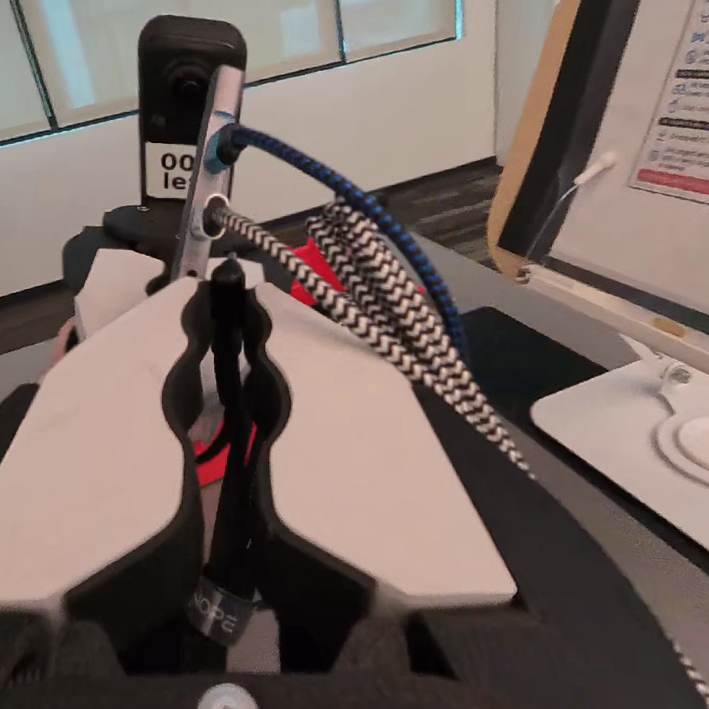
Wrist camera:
Q: between the surface at 485,506 and the surface at 253,210 which is further from camera
A: The surface at 253,210
Q: The surface at 368,19 is how far from the camera?
A: 119.4in
Q: Which is closest to the camera between the surface at 412,535 and the surface at 408,350?
A: The surface at 412,535
Q: How far into the scene is the surface at 37,598, counting from the camera?
A: 2.4in
Q: Can you tell how far the surface at 308,208 is from the camera?
A: 127.9in
